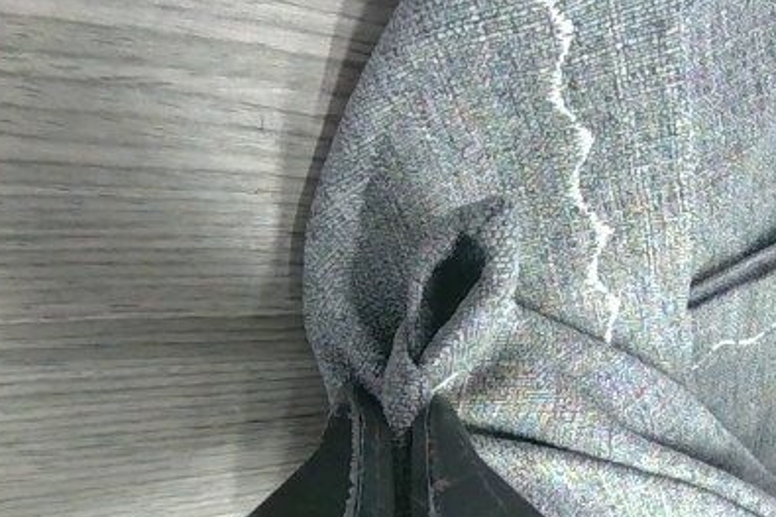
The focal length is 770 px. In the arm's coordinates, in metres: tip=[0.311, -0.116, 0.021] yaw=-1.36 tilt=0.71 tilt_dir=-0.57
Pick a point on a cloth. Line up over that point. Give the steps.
Cloth: pixel (692, 122)
Where the gripper would land: (372, 384)
Offset right in the image: about 0.087 m
Offset up in the image: about 0.046 m
Image right, in the arm's axes = (cos(yaw), sin(yaw)) = (cos(-1.36), sin(-1.36)) = (0.209, -0.978)
Image up, in the arm's axes = (-sin(yaw), cos(yaw)) = (0.978, 0.209)
Move = offset right * image right + offset up * image up = 0.087 * (0.209, -0.978) + 0.046 * (0.978, 0.209) = (0.063, -0.075) m
Target = tip + move = (0.311, -0.116) + (0.063, -0.075) = (0.374, -0.191) m
Distance to move = sqrt(0.063^2 + (-0.075)^2) = 0.098 m
Lined up already (within 0.02 m)? 0.098 >= 0.02, so no
